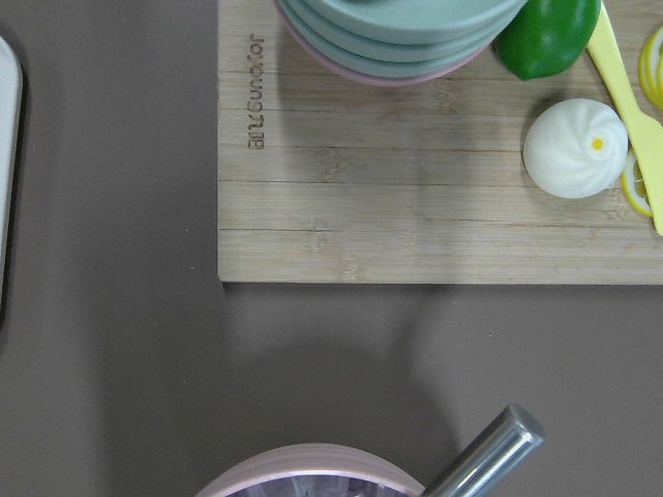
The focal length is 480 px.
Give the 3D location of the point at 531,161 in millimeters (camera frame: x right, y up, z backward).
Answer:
(122, 53, -294)

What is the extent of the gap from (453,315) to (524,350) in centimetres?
5.6

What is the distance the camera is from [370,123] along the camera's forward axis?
30.2 cm

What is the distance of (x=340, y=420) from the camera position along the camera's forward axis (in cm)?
33.1

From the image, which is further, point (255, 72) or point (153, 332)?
point (153, 332)

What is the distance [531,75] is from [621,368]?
0.696 feet

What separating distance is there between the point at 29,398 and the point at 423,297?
27.5 centimetres

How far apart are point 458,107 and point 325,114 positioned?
8.4cm

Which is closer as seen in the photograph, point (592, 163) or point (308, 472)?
point (308, 472)

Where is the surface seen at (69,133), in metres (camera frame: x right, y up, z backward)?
(-0.170, 0.074, -0.308)

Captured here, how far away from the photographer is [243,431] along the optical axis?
329 mm

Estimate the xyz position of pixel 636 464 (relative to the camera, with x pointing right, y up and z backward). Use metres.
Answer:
(0.218, -0.156, -0.341)

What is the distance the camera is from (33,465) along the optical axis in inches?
12.85

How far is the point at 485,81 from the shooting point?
303mm

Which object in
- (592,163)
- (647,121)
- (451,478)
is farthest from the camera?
(647,121)

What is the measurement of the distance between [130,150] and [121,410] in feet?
0.57

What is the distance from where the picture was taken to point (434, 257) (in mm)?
310

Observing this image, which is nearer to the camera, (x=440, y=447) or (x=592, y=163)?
(x=592, y=163)

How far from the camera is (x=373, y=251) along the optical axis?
30.8 cm

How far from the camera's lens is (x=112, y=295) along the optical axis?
1.045ft

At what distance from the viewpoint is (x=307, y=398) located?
329mm

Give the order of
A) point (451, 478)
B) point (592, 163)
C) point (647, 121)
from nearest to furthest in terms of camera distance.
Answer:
point (451, 478)
point (592, 163)
point (647, 121)

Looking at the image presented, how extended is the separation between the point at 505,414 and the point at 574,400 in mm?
165
